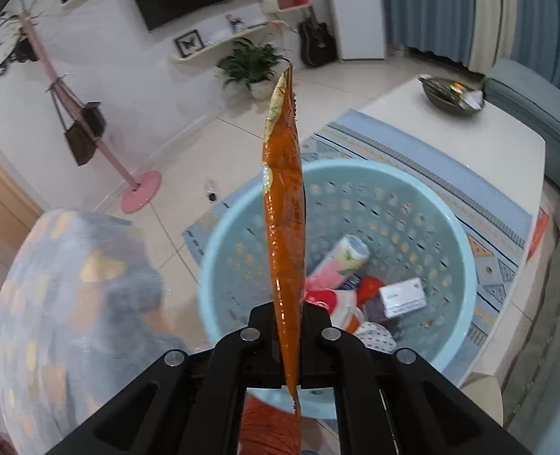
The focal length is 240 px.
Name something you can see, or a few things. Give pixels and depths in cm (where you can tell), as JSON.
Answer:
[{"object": "white coffee table", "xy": [486, 143], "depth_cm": 52.8}, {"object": "patterned rug", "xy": [497, 205]}, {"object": "pink coat stand", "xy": [141, 198], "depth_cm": 139.4}, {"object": "teal sofa", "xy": [540, 107]}, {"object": "dark bowl", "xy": [452, 96], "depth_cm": 59.2}, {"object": "pink-and-white pack", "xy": [341, 262], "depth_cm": 33.6}]

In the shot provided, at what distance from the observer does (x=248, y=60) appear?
1.406 metres

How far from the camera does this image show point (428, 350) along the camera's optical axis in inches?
6.44

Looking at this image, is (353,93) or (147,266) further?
(353,93)

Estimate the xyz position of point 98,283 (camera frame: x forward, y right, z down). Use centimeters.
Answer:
(16.2, -15.8, 4.8)

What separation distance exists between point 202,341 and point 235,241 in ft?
2.484

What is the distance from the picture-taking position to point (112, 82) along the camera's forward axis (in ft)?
3.496

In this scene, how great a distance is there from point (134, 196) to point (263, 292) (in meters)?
1.501

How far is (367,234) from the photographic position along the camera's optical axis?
1.103ft

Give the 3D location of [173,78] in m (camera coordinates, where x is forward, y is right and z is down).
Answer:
(1.337, -0.761, -1.044)

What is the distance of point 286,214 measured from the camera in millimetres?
71

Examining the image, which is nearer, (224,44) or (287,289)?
(287,289)

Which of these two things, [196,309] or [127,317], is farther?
[196,309]

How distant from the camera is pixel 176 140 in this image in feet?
5.392

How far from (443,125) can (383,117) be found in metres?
0.211

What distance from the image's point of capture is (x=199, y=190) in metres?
1.301

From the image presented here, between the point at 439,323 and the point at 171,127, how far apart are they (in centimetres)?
188.3

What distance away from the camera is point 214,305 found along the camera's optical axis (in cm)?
21.2
